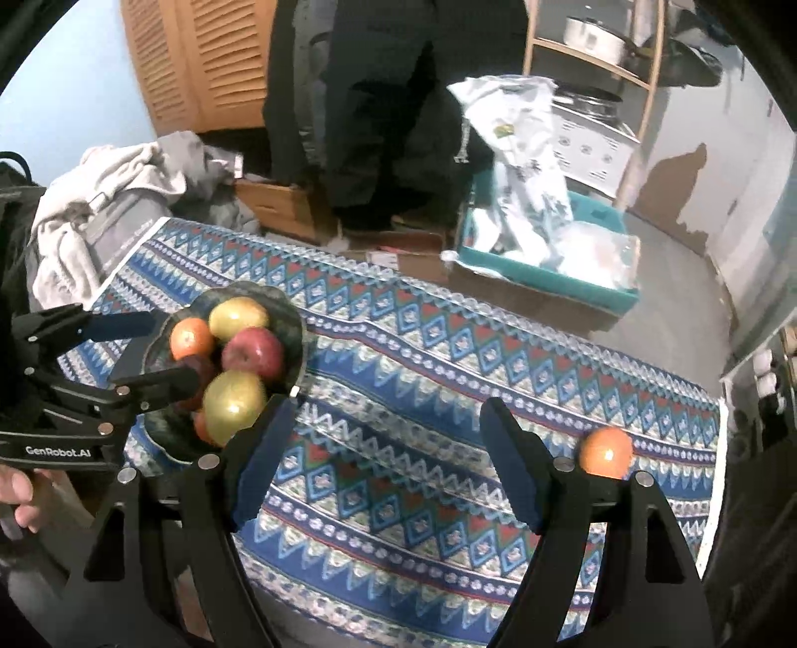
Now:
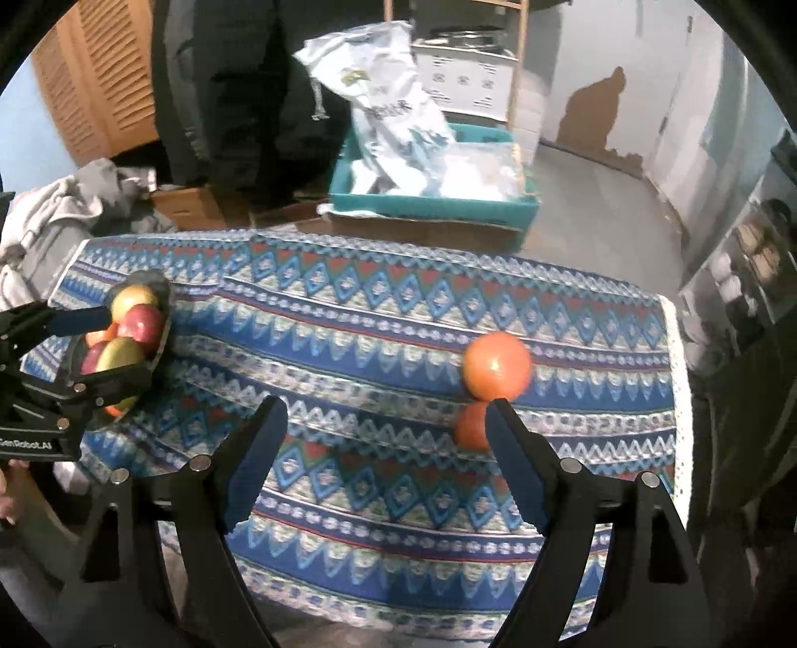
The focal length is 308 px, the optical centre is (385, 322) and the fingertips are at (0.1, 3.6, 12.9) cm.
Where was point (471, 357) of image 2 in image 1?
[592, 446]
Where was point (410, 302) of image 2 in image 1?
[544, 385]
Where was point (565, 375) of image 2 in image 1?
[643, 463]
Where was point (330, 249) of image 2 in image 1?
[477, 316]
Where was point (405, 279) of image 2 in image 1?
[542, 362]
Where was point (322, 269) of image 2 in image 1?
[468, 335]
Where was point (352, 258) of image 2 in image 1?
[499, 331]
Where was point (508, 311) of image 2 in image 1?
[615, 403]
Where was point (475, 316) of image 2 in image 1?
[591, 405]
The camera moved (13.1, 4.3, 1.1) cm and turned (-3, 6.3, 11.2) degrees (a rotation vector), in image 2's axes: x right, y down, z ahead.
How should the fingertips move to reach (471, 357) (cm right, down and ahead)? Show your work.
Match in image 1: (592, 446)
Lens distortion: too large to triangulate
Depth by eye ≈ 26.2 cm
Right of the camera ≈ 7.6 cm
Down from the camera ≈ 3.0 cm
Offset = (right, down, depth) - fingertips = (7.6, 3.0, 26.2) - (0.1, 3.6, 12.9) = (7.5, -0.6, 13.3) cm
Would the fingertips close on that exact spot? no
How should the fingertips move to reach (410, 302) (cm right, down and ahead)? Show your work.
Match in image 1: (544, 385)
Lens distortion: too large to triangulate
Depth by eye ≈ 33.1 cm
Right of the camera = (x - centre x) · depth / focal length = (410 - 385) · 33.1 / 308 = 2.7 cm
Down from the camera = (y - centre y) · depth / focal length = (302 - 322) · 33.1 / 308 = -2.1 cm
Offset = (right, down, depth) - fingertips = (2.7, -2.1, 33.1) - (0.1, 3.6, 12.9) = (2.6, -5.7, 20.2) cm
Would the fingertips close on that exact spot? no
